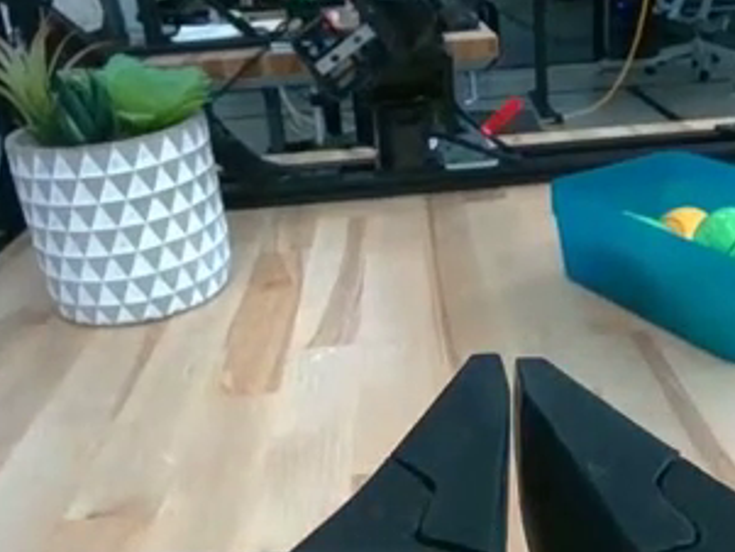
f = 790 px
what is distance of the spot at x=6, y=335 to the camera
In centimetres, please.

about 56.4 cm

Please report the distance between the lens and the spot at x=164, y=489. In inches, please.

about 15.2 in

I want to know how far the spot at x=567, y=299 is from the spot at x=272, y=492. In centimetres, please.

about 24.3 cm

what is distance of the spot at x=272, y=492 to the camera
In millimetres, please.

about 377 mm

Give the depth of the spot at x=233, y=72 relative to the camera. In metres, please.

about 1.737 m

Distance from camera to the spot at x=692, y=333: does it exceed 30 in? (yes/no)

no

